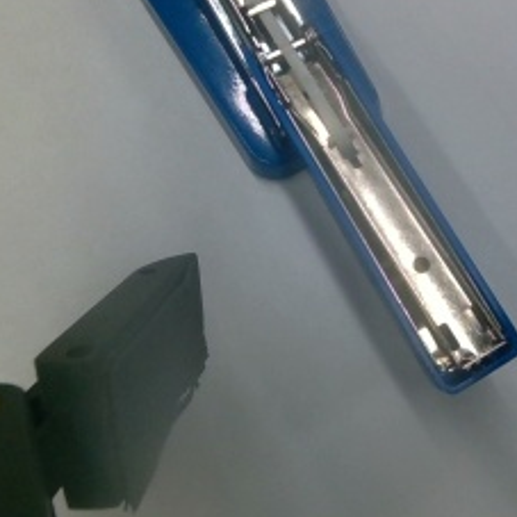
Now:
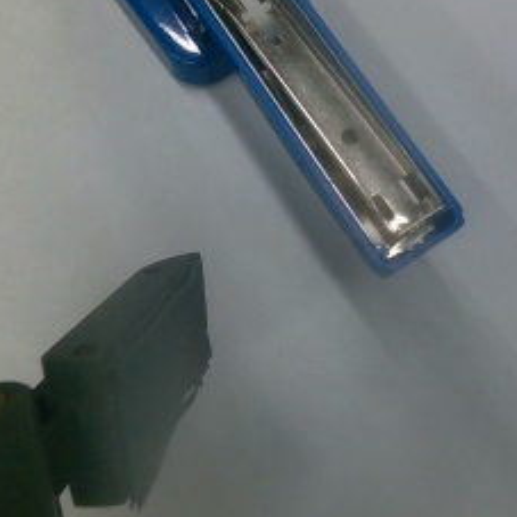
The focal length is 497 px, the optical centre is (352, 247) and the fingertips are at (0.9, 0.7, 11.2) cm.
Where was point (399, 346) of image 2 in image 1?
[449, 444]
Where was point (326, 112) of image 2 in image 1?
[399, 237]
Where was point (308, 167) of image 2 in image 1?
[380, 286]
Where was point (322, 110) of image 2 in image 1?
[395, 235]
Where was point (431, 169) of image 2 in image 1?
[498, 305]
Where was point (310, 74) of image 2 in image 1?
[386, 199]
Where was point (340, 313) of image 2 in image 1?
[395, 407]
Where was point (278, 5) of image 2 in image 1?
[361, 132]
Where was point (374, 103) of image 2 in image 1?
[449, 238]
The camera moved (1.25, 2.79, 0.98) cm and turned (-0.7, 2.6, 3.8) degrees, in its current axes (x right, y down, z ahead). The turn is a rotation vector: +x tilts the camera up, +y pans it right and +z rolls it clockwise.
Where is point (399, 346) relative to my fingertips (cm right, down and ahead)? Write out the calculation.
Same point in image 1: (449, 444)
Lens distortion: small
Without the rotation = (449, 444) rotated by (0.7, -2.6, -3.8) degrees = (438, 429)
Shift in y = 429 - 346 = 83 px
Pixels from centre = 429 - 247 = 182 px
Depth = (focal length * move down - pixels from centre * move ahead) / shift = (497 * 2.79 - 182 * 0.98) / 83 = (1386.63 - 178.36) / 83 = 1208.27 / 83 = 14.6 cm
Right of the camera = (x - centre x) * depth / focal length = (399 - 352) * 14.6 / 497 = 1.4 cm
Down from the camera = (y - centre y) * depth / focal length = (346 - 247) * 14.6 / 497 = 2.9 cm
Offset = (right, down, depth) - fingertips = (1.4, 2.9, 14.6) - (0.9, 0.7, 11.2) = (0.5, 2.2, 3.4) cm
Is that point where the fingertips would close? no
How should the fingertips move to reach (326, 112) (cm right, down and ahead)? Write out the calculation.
Same point in image 1: (399, 237)
Lens distortion: small
Without the rotation = (399, 237) rotated by (0.7, -2.6, -3.8) degrees = (375, 229)
Shift in y = 229 - 112 = 117 px
Pixels from centre = 229 - 247 = -18 px
Depth = (focal length * move down - pixels from centre * move ahead) / shift = (497 * 2.79 - (-18) * 0.98) / 117 = (1386.63 - (-17.64)) / 117 = 1404.27 / 117 = 12.0 cm
Right of the camera = (x - centre x) * depth / focal length = (326 - 352) * 12.0 / 497 = -0.6 cm
Down from the camera = (y - centre y) * depth / focal length = (112 - 247) * 12.0 / 497 = -3.3 cm
Offset = (right, down, depth) - fingertips = (-0.6, -3.3, 12.0) - (0.9, 0.7, 11.2) = (-1.5, -4.0, 0.8) cm
Is that point where the fingertips would close? no
